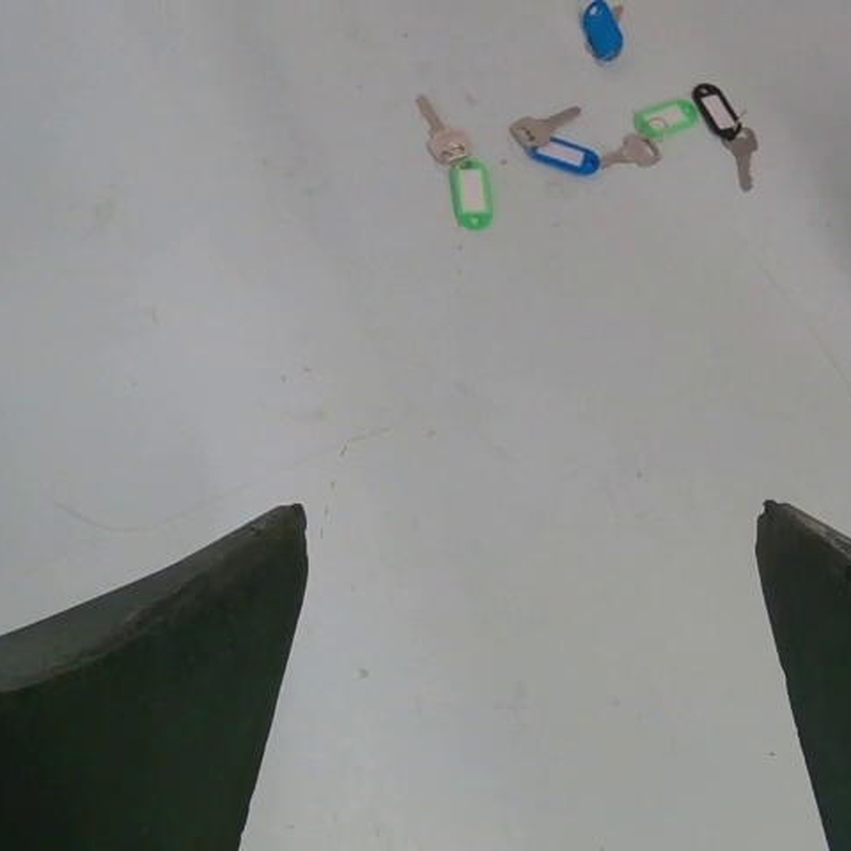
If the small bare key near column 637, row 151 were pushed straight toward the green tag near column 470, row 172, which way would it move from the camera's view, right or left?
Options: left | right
left
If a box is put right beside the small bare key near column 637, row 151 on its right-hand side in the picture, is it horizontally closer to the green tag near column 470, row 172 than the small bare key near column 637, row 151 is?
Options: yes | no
no
